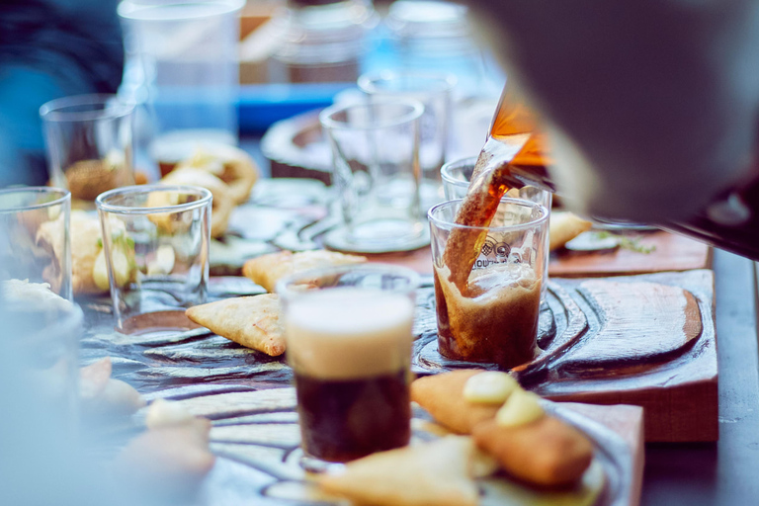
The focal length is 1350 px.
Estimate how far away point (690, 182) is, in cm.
55.5
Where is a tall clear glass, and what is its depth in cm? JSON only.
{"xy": [377, 172], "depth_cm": 92.3}
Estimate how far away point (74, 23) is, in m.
1.19
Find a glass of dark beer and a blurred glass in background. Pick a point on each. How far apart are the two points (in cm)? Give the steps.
Glass of dark beer: at (350, 359), depth: about 61.4 cm
Blurred glass in background: at (89, 144), depth: about 97.0 cm
Gap in the image plane: about 23.2 cm
Depth gap = 97.0 - 61.4 = 35.6 cm
Distance = sqrt(gap in the image plane^2 + depth gap^2) = sqrt(23.2^2 + 35.6^2) = 42.5 cm
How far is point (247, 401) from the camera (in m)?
0.69
